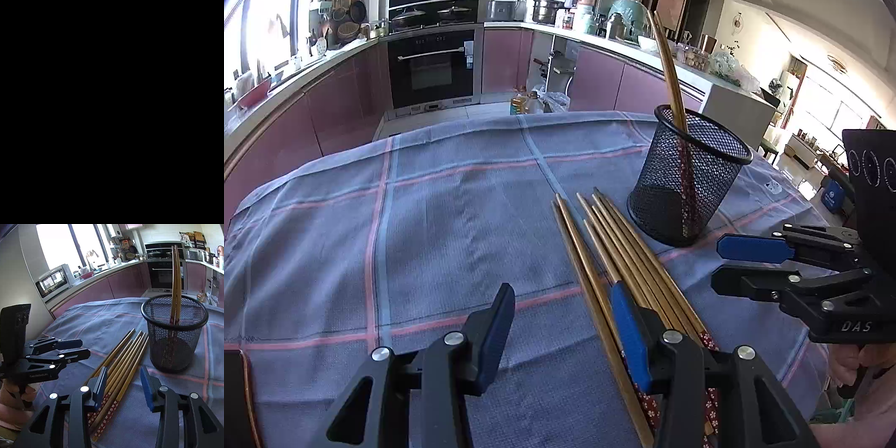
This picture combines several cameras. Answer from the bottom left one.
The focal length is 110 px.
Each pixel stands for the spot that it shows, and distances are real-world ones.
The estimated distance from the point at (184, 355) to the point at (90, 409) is 13.0 cm.
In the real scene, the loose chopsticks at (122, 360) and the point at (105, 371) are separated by 9.2 cm, point to point.
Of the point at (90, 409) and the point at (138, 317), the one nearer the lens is the point at (90, 409).
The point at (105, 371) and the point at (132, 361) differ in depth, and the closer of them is the point at (105, 371).
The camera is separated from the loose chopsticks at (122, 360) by 19.4 cm.
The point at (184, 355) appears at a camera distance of 11.6 cm.
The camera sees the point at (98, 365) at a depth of 20.8 cm.
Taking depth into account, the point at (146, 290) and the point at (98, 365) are 245.0 cm apart.
